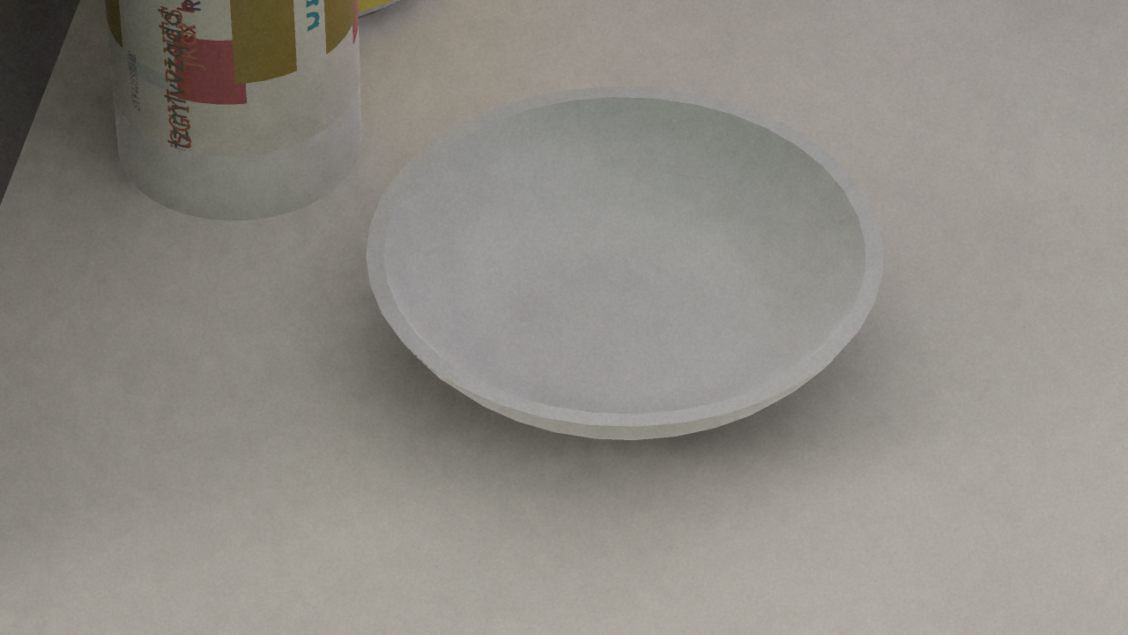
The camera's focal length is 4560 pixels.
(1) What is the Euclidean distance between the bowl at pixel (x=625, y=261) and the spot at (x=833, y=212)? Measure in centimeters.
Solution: 3.8 centimetres
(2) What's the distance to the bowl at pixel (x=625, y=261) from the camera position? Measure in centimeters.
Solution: 79.5 centimetres
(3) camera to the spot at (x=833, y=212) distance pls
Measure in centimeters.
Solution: 78.6 centimetres
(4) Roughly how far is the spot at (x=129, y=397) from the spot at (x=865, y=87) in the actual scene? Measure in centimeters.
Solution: 15.4 centimetres
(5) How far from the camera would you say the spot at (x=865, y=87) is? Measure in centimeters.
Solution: 83.7 centimetres
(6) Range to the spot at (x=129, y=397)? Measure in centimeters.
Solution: 77.5 centimetres
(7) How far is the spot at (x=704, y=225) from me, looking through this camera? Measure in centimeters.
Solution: 80.0 centimetres
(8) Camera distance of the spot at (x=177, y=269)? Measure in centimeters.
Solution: 79.9 centimetres
